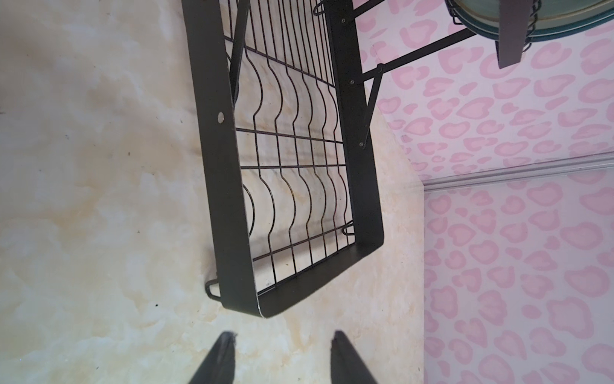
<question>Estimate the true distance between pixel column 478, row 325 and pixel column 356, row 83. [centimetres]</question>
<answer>73.7 centimetres</answer>
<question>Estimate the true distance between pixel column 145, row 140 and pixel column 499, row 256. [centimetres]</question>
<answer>94.5 centimetres</answer>
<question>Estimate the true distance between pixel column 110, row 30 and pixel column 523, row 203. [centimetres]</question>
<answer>102.8 centimetres</answer>
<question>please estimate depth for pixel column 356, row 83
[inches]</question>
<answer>16.6 inches</answer>
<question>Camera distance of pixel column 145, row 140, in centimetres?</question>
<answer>20.1 centimetres</answer>
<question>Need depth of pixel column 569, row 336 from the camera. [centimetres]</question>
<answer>66.2 centimetres</answer>
